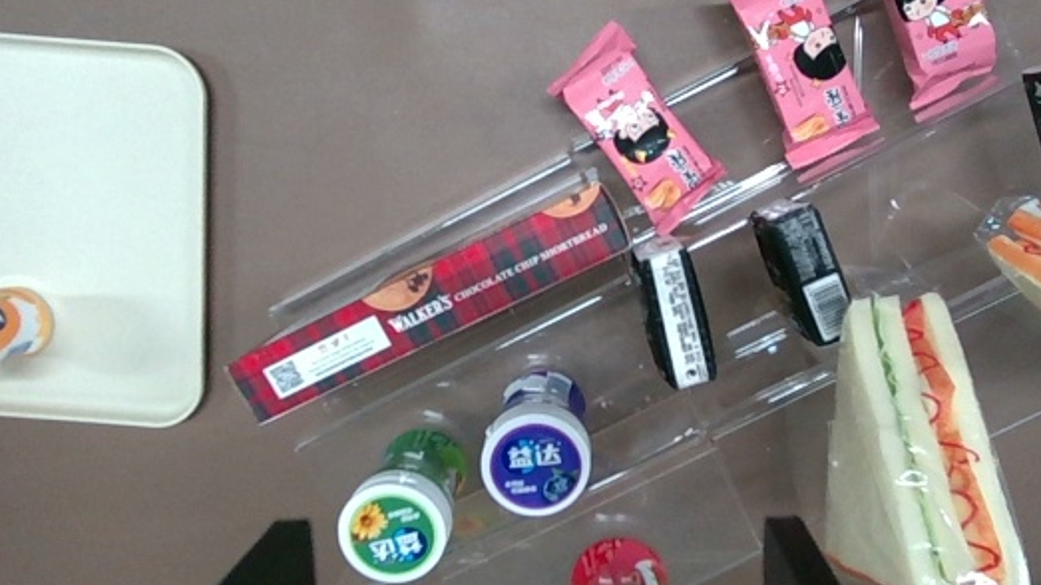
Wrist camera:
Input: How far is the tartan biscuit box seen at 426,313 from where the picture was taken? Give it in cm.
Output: 43.1 cm
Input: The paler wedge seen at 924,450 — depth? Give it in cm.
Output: 33.8 cm
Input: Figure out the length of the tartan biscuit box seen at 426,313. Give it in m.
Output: 0.237 m
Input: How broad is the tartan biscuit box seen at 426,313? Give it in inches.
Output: 1.6 in
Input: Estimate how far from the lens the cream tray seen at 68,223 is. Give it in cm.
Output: 53.1 cm
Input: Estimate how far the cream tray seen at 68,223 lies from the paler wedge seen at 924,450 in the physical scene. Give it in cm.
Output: 55.9 cm
